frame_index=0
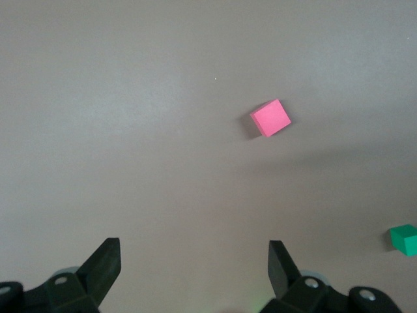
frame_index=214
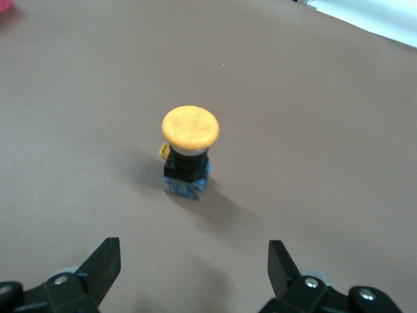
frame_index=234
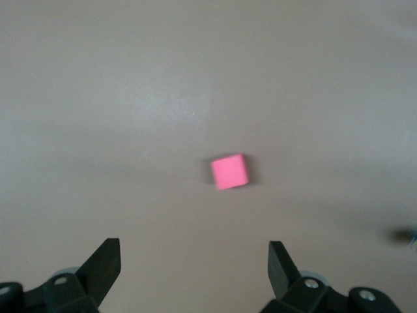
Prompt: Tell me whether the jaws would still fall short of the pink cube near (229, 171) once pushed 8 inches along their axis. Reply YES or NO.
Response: YES

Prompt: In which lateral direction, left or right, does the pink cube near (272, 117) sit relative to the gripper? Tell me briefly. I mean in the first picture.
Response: It's right for the pink cube near (272, 117).

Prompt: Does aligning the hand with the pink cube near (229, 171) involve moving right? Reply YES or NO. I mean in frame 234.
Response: YES

